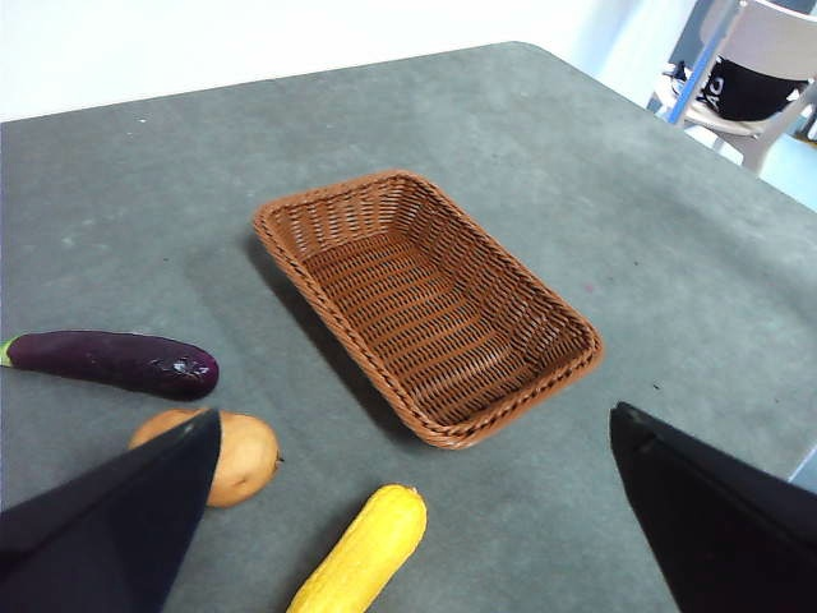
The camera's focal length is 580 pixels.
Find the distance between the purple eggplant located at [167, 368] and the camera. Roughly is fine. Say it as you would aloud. Seventeen inches.
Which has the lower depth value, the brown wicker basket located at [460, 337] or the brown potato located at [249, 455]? The brown potato.
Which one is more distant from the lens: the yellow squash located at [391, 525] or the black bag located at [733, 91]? The black bag.
